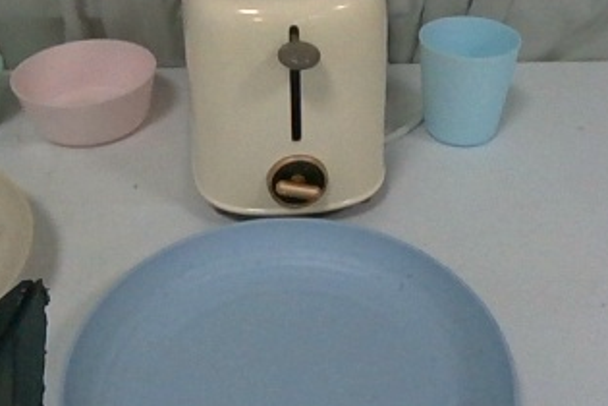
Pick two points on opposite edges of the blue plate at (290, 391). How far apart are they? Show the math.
Real size ≈ 21.9 cm
Opposite edges: (64, 392), (514, 392)
Size in the image = 514 − 64 = 450 px
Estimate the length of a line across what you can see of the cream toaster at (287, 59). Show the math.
Real size ≈ 12.2 cm
Opposite edges: (188, 64), (385, 56)
Size in the image = √((385 − 188)² + (64 − 56)²) = 197 px
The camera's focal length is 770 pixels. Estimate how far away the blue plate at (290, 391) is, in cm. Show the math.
Distance = focal length × real size / size in the image = 770 × 21.9 / 450 = 37.5 cm
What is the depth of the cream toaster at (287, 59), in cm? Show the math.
Distance = focal length × real size / size in the image = 770 × 12.2 / 197 = 47.7 cm
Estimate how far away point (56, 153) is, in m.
0.601
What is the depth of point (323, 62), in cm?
45.9
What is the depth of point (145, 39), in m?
0.688
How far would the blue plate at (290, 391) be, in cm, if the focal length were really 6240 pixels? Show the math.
Distance = focal length × real size / size in the image = 6240 × 21.9 / 450 = 303.7 cm
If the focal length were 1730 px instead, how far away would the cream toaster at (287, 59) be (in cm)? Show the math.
Distance = focal length × real size / size in the image = 1730 × 12.2 / 197 = 107.1 cm
